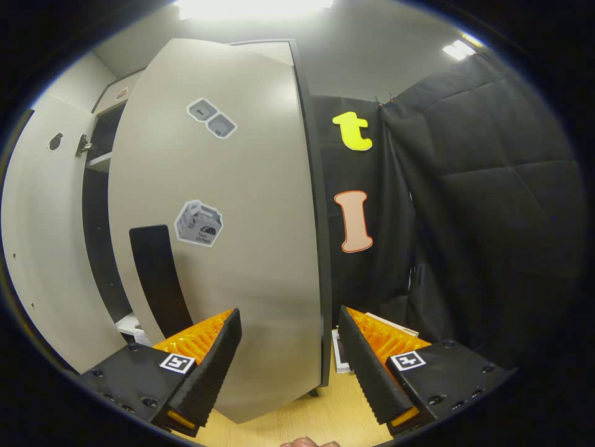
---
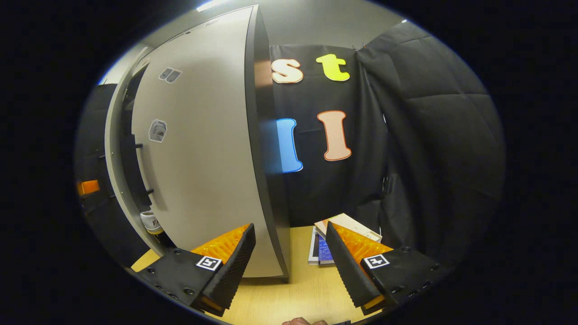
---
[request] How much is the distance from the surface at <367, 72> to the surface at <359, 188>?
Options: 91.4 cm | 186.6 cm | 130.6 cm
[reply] 91.4 cm
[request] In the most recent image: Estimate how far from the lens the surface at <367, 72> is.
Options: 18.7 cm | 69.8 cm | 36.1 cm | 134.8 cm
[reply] 69.8 cm
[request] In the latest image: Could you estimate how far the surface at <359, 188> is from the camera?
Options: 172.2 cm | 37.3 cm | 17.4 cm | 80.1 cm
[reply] 80.1 cm
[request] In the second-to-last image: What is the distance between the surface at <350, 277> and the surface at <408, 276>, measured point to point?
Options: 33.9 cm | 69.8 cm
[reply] 33.9 cm
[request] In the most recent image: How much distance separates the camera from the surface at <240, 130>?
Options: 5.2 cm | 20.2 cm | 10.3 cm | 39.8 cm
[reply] 20.2 cm
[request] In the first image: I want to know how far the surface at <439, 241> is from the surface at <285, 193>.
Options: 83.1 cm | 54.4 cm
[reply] 83.1 cm
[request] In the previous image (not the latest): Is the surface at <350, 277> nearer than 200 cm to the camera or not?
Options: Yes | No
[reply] Yes
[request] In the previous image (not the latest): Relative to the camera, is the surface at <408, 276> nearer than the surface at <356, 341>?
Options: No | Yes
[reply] No
